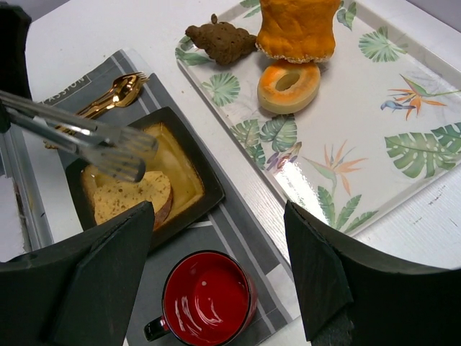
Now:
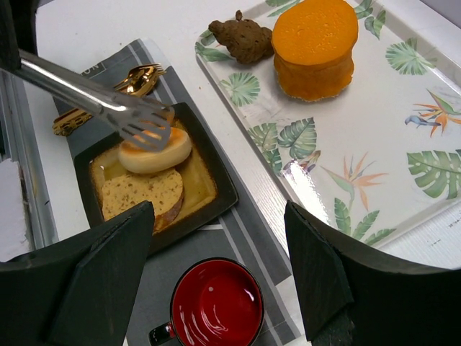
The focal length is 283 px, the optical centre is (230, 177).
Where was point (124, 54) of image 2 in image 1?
[107, 65]
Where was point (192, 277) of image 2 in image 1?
[182, 271]
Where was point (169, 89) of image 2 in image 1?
[153, 95]
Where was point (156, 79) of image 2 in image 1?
[140, 87]
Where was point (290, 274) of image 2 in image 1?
[280, 264]
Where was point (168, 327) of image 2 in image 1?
[162, 321]
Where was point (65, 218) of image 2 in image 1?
[60, 228]
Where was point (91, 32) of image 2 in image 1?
[75, 46]
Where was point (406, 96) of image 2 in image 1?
[381, 83]
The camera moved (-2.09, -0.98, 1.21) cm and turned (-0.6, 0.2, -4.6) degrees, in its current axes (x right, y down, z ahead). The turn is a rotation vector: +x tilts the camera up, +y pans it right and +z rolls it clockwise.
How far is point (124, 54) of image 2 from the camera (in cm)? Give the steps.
Same point in image 1: (107, 65)
Lens distortion: small
With the camera's turn undone = (107, 65) rotated by (0.6, -0.2, 4.6) degrees = (115, 52)
Disparity in x = 115 - 124 = -9 px, too small to triangulate
Depth by eye ≈ 52.2 cm
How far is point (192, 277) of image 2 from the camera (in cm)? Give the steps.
Same point in image 1: (182, 271)
Lens distortion: small
With the camera's turn undone = (182, 271) rotated by (0.6, -0.2, 4.6) degrees = (174, 264)
Disparity in x = 174 - 192 = -18 px
Pixels from centre = 174 - 230 = -56 px
Depth = (focal length · move right - pixels from centre · move ahead) / disparity = (283 · (-2.09) - (-56) · 1.21) / (-18) = (-591.47 - (-67.76)) / (-18) = -523.71 / (-18) = 29.1 cm
